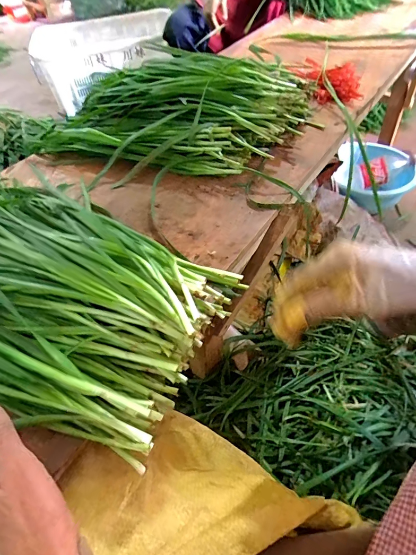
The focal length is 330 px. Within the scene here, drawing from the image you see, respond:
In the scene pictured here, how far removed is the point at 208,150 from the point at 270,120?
0.336 ft

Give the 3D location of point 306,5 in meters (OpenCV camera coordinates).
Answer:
(0.299, -0.822, 0.989)

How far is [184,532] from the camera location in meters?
0.269

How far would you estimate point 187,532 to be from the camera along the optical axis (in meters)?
0.269

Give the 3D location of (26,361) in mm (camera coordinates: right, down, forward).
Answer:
(-149, 69, 268)

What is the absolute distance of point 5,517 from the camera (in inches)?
7.83

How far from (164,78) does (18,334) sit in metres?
0.464

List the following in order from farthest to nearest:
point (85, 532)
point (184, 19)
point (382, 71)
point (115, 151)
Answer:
1. point (184, 19)
2. point (382, 71)
3. point (115, 151)
4. point (85, 532)

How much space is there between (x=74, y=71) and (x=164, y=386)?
146.9 cm

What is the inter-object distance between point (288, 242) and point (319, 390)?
0.397m

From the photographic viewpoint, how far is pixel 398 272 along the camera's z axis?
0.243 m

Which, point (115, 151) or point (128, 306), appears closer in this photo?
point (128, 306)

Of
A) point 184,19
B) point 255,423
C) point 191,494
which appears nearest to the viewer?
point 191,494

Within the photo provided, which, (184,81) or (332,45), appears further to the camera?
(332,45)

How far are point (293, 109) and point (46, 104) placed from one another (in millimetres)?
1678

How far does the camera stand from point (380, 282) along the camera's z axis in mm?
244

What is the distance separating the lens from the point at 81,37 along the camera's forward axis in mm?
1472

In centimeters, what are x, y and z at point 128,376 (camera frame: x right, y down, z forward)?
(-6.9, 8.6, 28.5)

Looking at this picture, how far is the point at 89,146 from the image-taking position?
1.774ft

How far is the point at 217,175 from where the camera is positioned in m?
0.511

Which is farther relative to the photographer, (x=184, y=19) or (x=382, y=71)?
(x=184, y=19)

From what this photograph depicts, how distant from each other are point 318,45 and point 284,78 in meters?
0.471

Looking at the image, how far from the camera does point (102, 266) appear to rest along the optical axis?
0.920 feet
